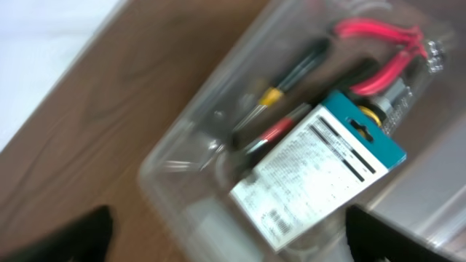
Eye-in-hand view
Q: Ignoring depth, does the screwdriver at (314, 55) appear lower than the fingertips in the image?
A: no
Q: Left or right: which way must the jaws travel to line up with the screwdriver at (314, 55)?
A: right
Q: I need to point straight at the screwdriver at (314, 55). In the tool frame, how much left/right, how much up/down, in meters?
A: right by 0.091 m, then up by 0.031 m
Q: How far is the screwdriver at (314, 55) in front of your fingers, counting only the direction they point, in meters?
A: around 0.208 m
